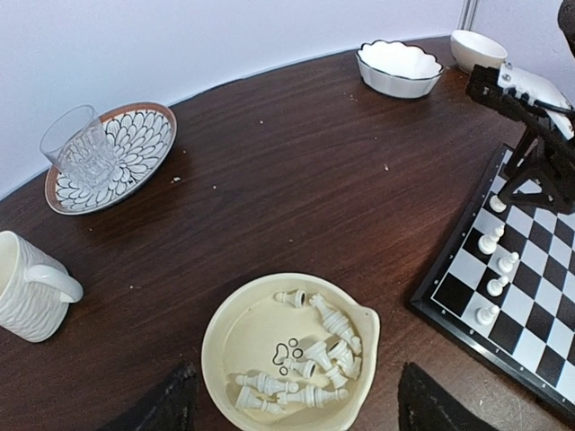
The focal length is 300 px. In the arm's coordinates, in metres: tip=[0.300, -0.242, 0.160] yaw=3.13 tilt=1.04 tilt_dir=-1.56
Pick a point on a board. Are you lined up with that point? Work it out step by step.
Board: pixel (527, 341)
Where the gripper would land if it went straight down: (306, 396)
Gap right in the picture ~ 0.202 m
Gap up in the picture ~ 0.021 m
Picture right, in the arm's axes = (cos(yaw), sin(yaw)) = (cos(3.13), sin(3.13)) = (-1.000, 0.012)
Picture up, in the arm's axes = (-sin(yaw), cos(yaw)) = (-0.012, -1.000)
Move = gap right * picture right + gap up * picture up = 0.202 * (-1.000, 0.012) + 0.021 * (-0.012, -1.000) = (-0.202, -0.019) m
Target = tip + move = (0.300, -0.242) + (-0.202, -0.019) = (0.098, -0.261) m
Length of the move = sqrt((-0.202)**2 + (-0.019)**2) = 0.203 m
Lined up (within 0.02 m)? 0.203 >= 0.02, so no
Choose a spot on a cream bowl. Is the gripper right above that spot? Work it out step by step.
Cream bowl: pixel (246, 331)
Where the gripper would land if it went straight down: (306, 396)
Gap right in the picture ~ -0.049 m
Gap up in the picture ~ 0.053 m
Picture right, in the arm's axes = (cos(yaw), sin(yaw)) = (cos(3.13), sin(3.13)) = (-1.000, 0.012)
Picture up, in the arm's axes = (-sin(yaw), cos(yaw)) = (-0.012, -1.000)
Move = gap right * picture right + gap up * picture up = -0.049 * (-1.000, 0.012) + 0.053 * (-0.012, -1.000) = (0.048, -0.054) m
Target = tip + move = (0.300, -0.242) + (0.048, -0.054) = (0.348, -0.296) m
Length of the move = sqrt(0.048**2 + (-0.054)**2) = 0.072 m
Lined up (within 0.02 m)? 0.072 >= 0.02, so no
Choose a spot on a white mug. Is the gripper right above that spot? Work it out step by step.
White mug: pixel (39, 289)
Where the gripper would land if it went straight down: (306, 396)
Gap right in the picture ~ -0.256 m
Gap up in the picture ~ 0.062 m
Picture right, in the arm's axes = (cos(yaw), sin(yaw)) = (cos(3.13), sin(3.13)) = (-1.000, 0.012)
Picture up, in the arm's axes = (-sin(yaw), cos(yaw)) = (-0.012, -1.000)
Move = gap right * picture right + gap up * picture up = -0.256 * (-1.000, 0.012) + 0.062 * (-0.012, -1.000) = (0.255, -0.065) m
Target = tip + move = (0.300, -0.242) + (0.255, -0.065) = (0.555, -0.307) m
Length of the move = sqrt(0.255**2 + (-0.065)**2) = 0.263 m
Lined up (within 0.02 m)? 0.263 >= 0.02, so no
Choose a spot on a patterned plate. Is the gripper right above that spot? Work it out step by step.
Patterned plate: pixel (140, 129)
Where the gripper would land if it went straight down: (306, 396)
Gap right in the picture ~ -0.238 m
Gap up in the picture ~ 0.328 m
Picture right, in the arm's axes = (cos(yaw), sin(yaw)) = (cos(3.13), sin(3.13)) = (-1.000, 0.012)
Picture up, in the arm's axes = (-sin(yaw), cos(yaw)) = (-0.012, -1.000)
Move = gap right * picture right + gap up * picture up = -0.238 * (-1.000, 0.012) + 0.328 * (-0.012, -1.000) = (0.234, -0.331) m
Target = tip + move = (0.300, -0.242) + (0.234, -0.331) = (0.534, -0.573) m
Length of the move = sqrt(0.234**2 + (-0.331)**2) = 0.405 m
Lined up (within 0.02 m)? 0.405 >= 0.02, so no
